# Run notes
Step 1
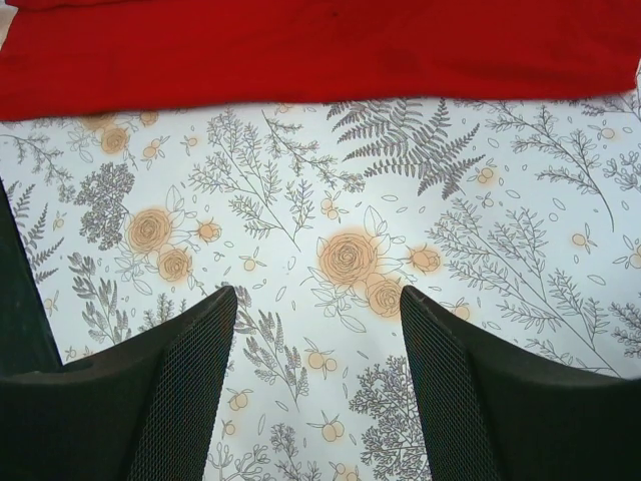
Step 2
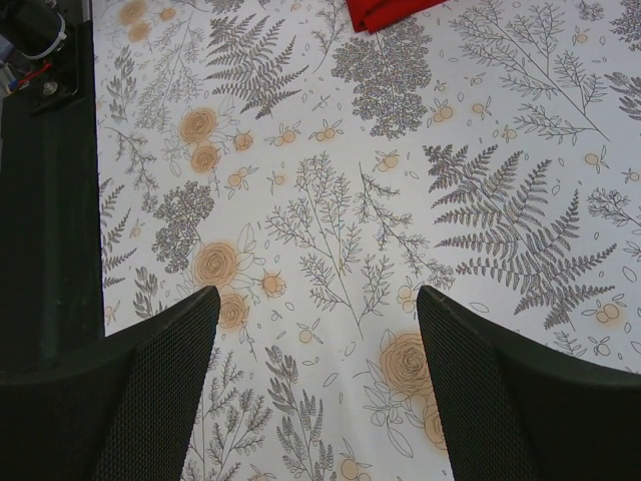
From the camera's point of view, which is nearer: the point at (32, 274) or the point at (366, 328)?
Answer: The point at (366, 328).
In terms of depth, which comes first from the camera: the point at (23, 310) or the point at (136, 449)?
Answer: The point at (136, 449).
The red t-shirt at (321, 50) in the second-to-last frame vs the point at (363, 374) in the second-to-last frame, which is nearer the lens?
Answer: The point at (363, 374) in the second-to-last frame.
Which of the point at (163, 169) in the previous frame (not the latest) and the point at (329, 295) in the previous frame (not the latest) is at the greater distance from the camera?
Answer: The point at (163, 169) in the previous frame (not the latest).
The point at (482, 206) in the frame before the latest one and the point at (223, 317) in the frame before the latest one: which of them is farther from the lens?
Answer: The point at (482, 206) in the frame before the latest one.
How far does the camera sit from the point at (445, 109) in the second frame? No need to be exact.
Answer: 31 cm.
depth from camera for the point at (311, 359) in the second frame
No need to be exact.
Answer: 28 cm.
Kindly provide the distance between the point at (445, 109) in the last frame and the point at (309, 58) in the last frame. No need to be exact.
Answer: 14 cm.
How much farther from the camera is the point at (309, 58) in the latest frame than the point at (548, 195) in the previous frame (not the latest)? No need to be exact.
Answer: 8 cm.
